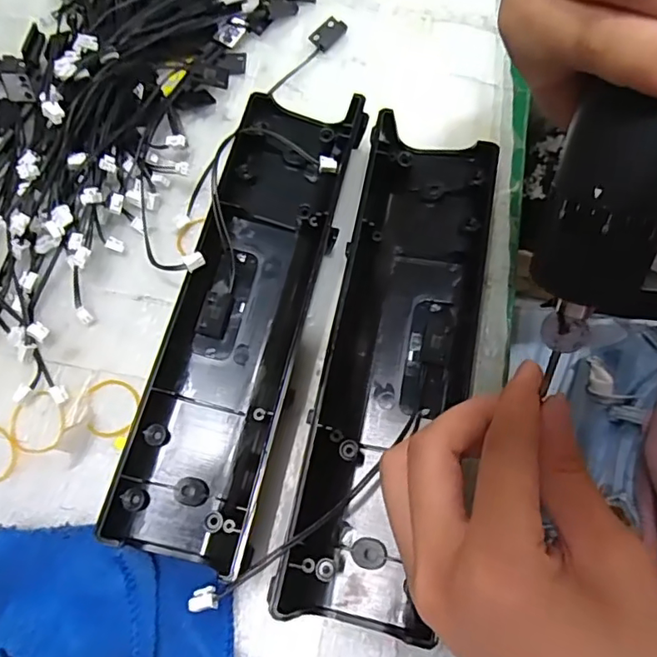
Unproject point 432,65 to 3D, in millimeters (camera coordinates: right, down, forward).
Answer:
(66, -168, 343)

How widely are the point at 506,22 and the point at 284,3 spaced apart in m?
0.254

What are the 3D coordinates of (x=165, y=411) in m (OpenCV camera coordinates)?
(-0.080, 0.041, 0.273)

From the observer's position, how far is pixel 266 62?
0.350 meters

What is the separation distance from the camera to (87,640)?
9.78 inches

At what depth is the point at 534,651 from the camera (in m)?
0.151

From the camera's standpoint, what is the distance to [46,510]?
0.878ft

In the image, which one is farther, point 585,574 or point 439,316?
point 439,316

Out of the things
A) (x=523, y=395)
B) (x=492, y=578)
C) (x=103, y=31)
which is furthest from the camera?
(x=103, y=31)

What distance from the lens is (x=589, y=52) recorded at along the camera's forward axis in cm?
12.7

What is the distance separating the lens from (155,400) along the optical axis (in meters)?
0.273

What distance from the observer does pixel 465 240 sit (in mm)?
293

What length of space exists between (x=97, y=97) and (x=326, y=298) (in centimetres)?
17.3

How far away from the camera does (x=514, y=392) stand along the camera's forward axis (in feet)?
0.642

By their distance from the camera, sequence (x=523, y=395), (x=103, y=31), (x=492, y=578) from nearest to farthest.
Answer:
(x=492, y=578) → (x=523, y=395) → (x=103, y=31)

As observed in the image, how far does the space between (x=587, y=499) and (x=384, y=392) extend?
11.5 centimetres

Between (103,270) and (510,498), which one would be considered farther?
(103,270)

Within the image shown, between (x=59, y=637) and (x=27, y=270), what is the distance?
0.597ft

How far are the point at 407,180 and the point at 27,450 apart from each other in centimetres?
24.2

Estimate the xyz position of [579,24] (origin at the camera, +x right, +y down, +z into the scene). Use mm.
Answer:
(61, -73, 128)

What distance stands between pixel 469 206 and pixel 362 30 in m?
0.150

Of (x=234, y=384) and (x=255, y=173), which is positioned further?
(x=255, y=173)

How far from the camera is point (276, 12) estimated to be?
354mm
